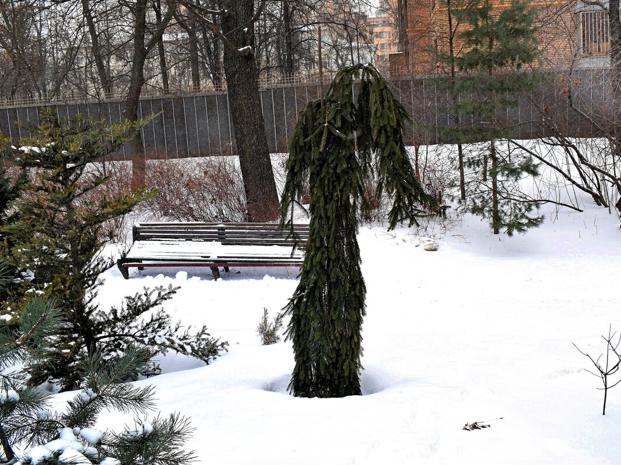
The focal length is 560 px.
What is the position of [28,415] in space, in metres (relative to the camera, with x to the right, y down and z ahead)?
(-0.97, 0.63, 1.90)

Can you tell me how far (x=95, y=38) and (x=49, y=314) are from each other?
1339 centimetres

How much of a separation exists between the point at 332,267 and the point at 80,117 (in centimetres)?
265

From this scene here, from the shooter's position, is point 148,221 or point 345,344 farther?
point 148,221

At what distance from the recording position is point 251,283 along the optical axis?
8.39 meters

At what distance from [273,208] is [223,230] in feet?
5.22

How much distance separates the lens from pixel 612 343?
496cm

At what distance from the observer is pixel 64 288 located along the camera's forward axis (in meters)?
4.62

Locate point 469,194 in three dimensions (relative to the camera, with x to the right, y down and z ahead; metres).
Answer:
(2.90, -0.70, 10.31)

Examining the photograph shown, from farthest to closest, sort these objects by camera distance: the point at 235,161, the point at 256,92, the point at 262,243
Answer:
the point at 235,161 → the point at 256,92 → the point at 262,243

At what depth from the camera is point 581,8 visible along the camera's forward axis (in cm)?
1943

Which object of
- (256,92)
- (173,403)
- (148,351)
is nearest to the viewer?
(148,351)

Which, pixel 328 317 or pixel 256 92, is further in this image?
pixel 256 92

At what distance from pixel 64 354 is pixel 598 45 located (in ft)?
70.2

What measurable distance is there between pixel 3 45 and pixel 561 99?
1146 centimetres

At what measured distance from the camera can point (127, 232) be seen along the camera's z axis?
1101cm

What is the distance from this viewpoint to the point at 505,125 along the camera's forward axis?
1069cm

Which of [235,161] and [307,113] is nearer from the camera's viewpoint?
[307,113]

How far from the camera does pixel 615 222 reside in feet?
34.4

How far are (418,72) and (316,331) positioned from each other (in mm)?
13667

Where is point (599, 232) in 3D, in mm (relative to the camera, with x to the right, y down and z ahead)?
(5201, 5, 10217)

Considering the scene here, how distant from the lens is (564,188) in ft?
39.9

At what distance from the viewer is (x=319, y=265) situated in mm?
4338
